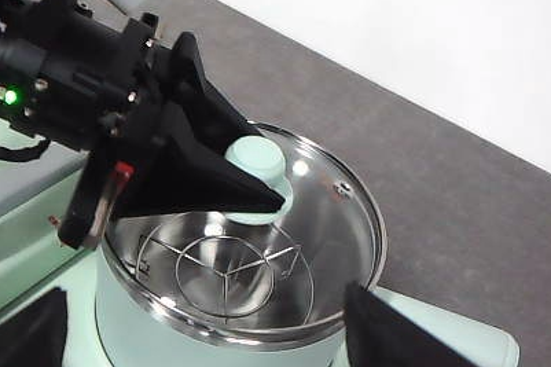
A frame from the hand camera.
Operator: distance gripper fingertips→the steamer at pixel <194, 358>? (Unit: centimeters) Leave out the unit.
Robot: 18.8
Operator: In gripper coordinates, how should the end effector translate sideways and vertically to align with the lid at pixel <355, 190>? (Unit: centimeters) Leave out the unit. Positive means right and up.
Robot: (8.7, -7.6)
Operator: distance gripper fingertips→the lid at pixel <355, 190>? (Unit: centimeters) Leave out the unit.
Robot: 25.3
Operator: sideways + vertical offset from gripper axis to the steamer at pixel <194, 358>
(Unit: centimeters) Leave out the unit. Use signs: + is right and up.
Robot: (-0.6, -12.6)
